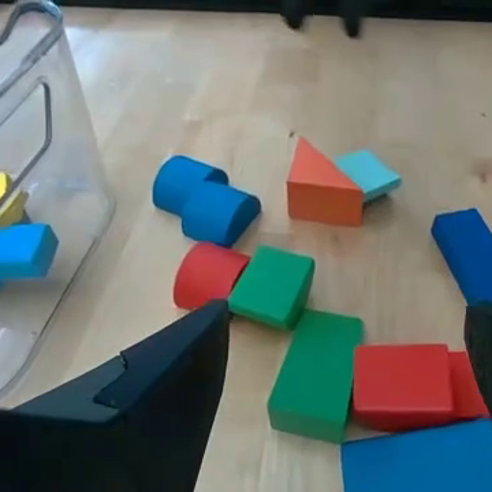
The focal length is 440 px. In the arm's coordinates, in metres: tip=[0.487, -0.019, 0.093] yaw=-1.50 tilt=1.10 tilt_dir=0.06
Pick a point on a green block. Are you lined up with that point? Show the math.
Green block: at (316, 372)
Where the gripper would land if it went straight down: (329, 450)
Error right in the image ≈ -0.005 m
Error up in the image ≈ 0.026 m
Image right, in the arm's axes = (cos(yaw), sin(yaw)) = (cos(-1.50), sin(-1.50)) = (0.071, -0.997)
Image up, in the arm's axes = (-sin(yaw), cos(yaw)) = (0.997, 0.071)
Move = error right · image right + error up · image up = -0.005 · (0.071, -0.997) + 0.026 · (0.997, 0.071) = (0.026, 0.007) m
Target = tip + move = (0.487, -0.019) + (0.026, 0.007) = (0.513, -0.012) m
Distance to move = √(0.026² + 0.007²) = 0.027 m
Lined up (within 0.02 m)? 0.027 ≥ 0.02, so no
